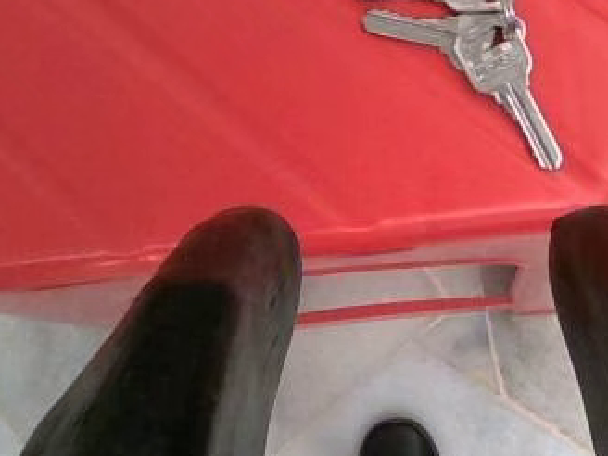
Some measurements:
### I'm trying to figure out if the spot at pixel [597, 271] or the spot at pixel [19, 41] is closer to the camera. Which?
The spot at pixel [597, 271].

### What depth would a depth sensor at the camera report for the spot at pixel [588, 13]? Don't use digits.
Twenty-one centimetres.

### The spot at pixel [19, 41] is how far from the red plastic stool @ [84, 19]? Don't use digits.
Two centimetres.

### How far does the red plastic stool @ [84, 19] lie from the point of view of this shot? Don't use digits.
Twenty-four centimetres.

